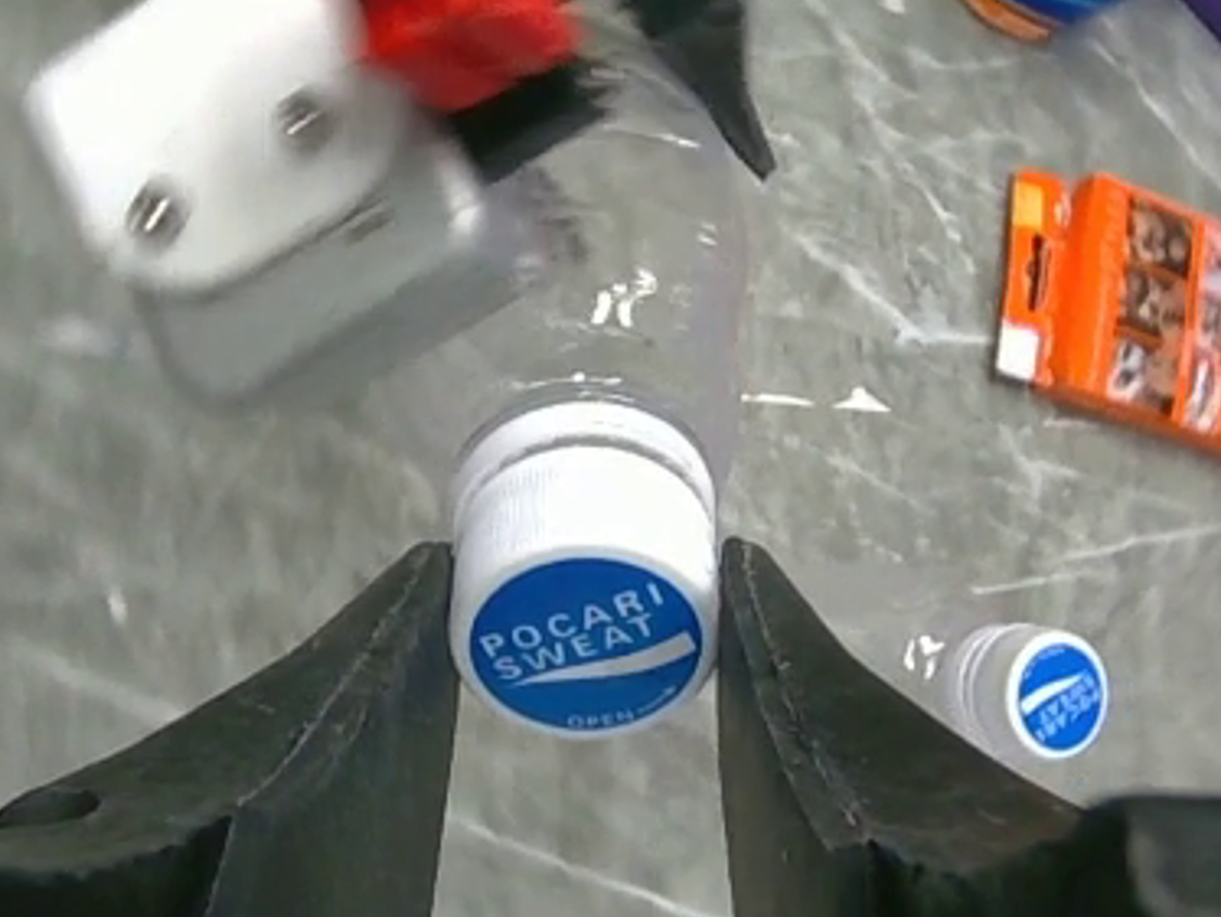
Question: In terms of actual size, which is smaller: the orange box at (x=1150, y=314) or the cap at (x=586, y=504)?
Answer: The cap

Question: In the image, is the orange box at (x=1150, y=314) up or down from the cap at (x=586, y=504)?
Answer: Up

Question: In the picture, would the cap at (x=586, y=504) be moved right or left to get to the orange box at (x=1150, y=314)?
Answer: Right

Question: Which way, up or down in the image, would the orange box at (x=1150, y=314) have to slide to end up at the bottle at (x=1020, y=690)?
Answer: Down

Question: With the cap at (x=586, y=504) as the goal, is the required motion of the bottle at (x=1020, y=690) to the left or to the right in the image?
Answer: Left

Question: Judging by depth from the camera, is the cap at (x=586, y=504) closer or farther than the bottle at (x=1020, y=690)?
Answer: Closer

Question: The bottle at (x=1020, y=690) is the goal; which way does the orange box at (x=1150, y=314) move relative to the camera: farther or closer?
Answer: Closer

